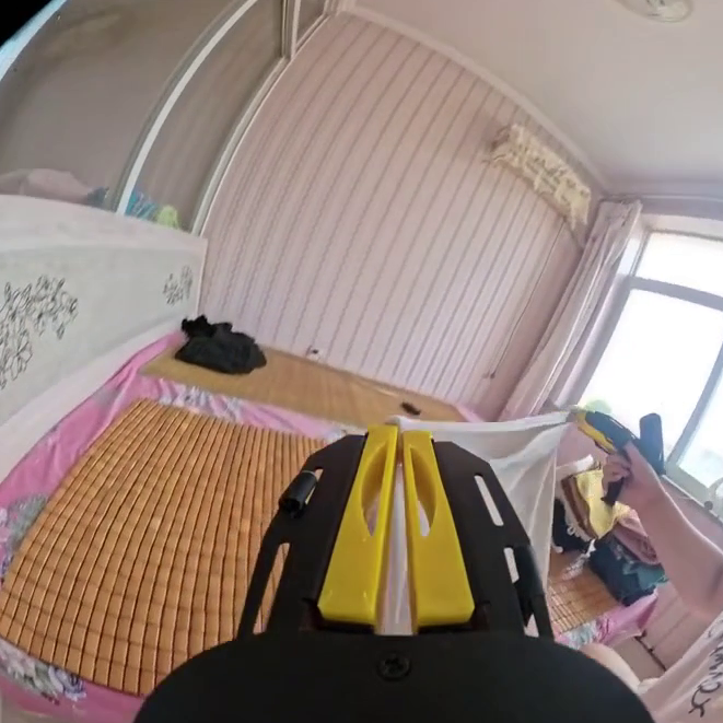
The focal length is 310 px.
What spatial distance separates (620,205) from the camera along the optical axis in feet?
6.794

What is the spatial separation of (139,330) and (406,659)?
5.411 feet

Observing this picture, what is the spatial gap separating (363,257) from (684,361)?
2838 mm

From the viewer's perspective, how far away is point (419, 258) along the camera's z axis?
2261mm

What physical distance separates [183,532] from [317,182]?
2010 mm

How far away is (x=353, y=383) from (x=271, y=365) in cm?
61.2

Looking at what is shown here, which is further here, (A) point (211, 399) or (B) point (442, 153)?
(B) point (442, 153)

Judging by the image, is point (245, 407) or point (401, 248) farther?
point (401, 248)

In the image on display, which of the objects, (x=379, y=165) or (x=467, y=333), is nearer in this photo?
(x=379, y=165)

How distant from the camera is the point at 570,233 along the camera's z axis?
2.361 meters

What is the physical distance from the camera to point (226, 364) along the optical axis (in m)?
1.622

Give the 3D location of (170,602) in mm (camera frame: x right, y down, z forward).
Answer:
(-423, 457, 442)

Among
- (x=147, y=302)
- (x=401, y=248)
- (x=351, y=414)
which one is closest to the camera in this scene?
(x=147, y=302)

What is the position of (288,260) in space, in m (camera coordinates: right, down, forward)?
(-0.503, -0.687, 2.059)

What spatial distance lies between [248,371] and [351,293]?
0.941 m

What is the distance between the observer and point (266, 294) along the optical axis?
2.118 metres

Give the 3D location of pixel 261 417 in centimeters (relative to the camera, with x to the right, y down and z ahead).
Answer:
(-45.0, 23.5, 133.9)

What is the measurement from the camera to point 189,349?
61.21 inches

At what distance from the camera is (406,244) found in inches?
86.38

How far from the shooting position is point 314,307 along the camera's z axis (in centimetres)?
224.2

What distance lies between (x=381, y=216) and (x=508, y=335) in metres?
1.589

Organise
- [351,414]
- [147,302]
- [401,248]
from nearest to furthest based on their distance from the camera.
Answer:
[147,302] < [351,414] < [401,248]

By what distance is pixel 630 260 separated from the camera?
2.214 meters
